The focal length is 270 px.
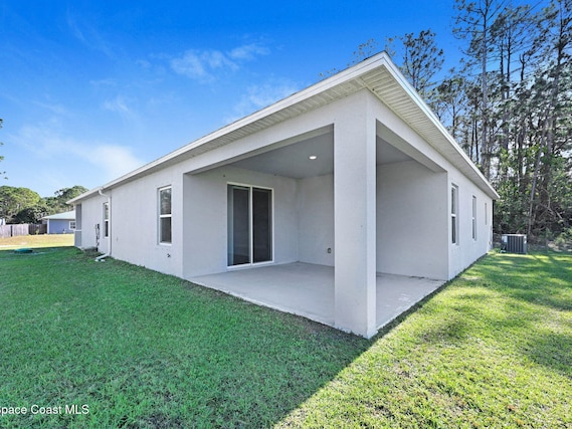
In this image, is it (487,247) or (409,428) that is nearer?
(409,428)

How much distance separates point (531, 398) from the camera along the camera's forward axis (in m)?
2.14

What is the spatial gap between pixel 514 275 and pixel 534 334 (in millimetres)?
4226

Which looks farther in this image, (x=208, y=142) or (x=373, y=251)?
(x=208, y=142)

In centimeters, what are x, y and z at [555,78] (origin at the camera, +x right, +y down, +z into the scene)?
(1402, -710, 1481)

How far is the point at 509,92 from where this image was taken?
16.7 m

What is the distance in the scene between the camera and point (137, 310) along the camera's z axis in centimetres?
390

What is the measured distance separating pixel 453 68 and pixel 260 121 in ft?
62.2

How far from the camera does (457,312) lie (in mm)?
3970

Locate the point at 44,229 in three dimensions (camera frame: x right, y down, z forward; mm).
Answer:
(-25414, 1576, 27296)

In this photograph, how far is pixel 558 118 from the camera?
50.3 ft

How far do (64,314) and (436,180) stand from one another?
721cm

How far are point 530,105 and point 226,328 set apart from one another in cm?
1999

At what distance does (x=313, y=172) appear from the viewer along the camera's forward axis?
25.3ft

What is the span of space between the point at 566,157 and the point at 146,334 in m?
22.0

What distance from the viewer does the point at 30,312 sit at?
147 inches

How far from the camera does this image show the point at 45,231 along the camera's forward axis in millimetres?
27376

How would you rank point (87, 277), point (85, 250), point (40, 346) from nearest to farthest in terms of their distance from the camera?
point (40, 346) < point (87, 277) < point (85, 250)

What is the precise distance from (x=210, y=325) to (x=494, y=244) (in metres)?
17.2

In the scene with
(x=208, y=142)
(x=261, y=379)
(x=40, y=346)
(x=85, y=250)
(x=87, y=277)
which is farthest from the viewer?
(x=85, y=250)

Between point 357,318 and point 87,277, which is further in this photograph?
point 87,277

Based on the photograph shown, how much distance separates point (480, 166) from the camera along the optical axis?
1714cm

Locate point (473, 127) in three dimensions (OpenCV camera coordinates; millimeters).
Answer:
(12813, -6002, 19172)
